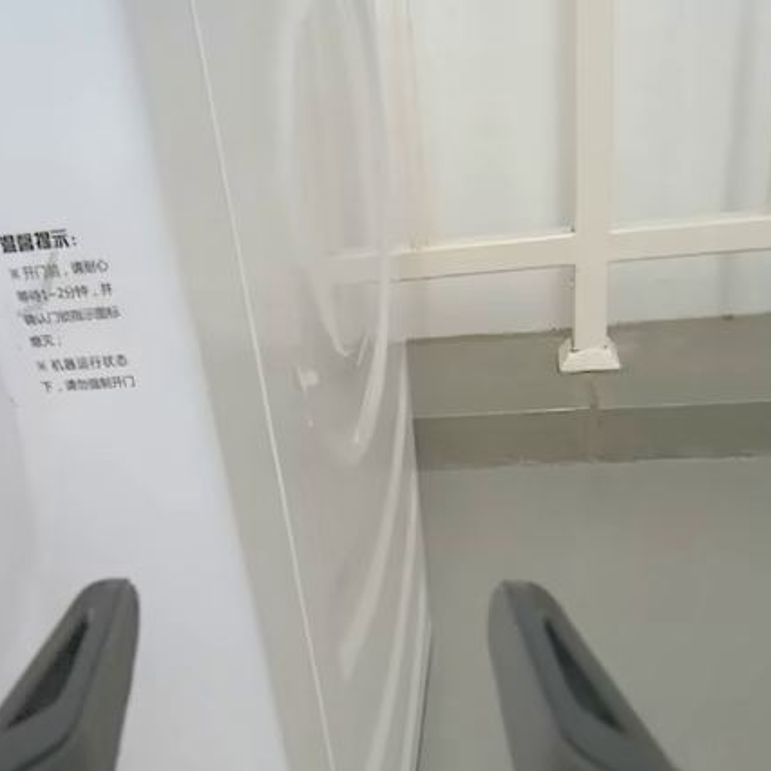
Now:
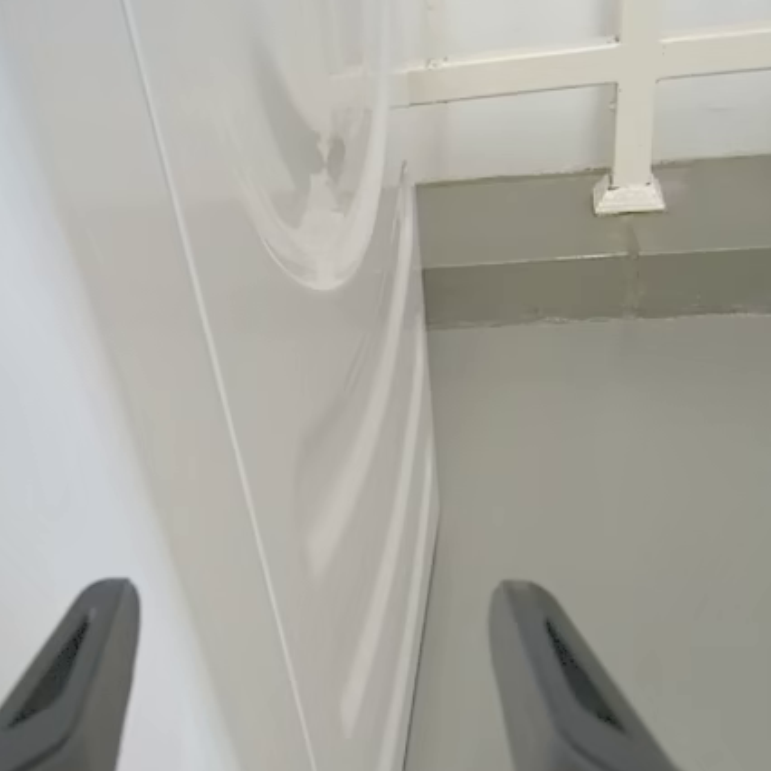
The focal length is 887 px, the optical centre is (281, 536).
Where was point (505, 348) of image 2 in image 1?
[487, 488]
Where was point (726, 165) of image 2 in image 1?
[674, 327]
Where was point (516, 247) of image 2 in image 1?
[494, 400]
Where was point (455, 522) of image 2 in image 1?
[446, 642]
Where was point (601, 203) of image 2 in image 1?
[565, 363]
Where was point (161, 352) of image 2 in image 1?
[266, 531]
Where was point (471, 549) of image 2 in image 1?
[461, 666]
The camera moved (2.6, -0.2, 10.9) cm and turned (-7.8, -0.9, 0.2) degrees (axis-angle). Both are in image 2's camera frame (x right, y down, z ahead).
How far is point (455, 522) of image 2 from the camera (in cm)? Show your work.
Match in image 1: (446, 642)
Lens distortion: small
Corrected for the turn = (446, 642) rotated by (7.8, 0.9, -0.2) degrees = (459, 520)
Disparity in x = 459 − 455 = 4 px, too small to triangulate
Depth ≈ 78.0 cm
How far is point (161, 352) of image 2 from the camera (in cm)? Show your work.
Match in image 1: (266, 531)
Lens distortion: small
Corrected for the turn = (266, 531) rotated by (7.8, 0.9, -0.2) degrees = (280, 409)
Disparity in x = 280 − 161 = 119 px
Pixels from centre = 280 − 281 = -1 px
Depth = (focal length × move right − pixels from centre × move ahead) / disparity = (887 × 2.6 − (-1) × 10.9) / 119 = (2306.2 − (-10.9)) / 119 = 2317.1 / 119 = 19.5 cm
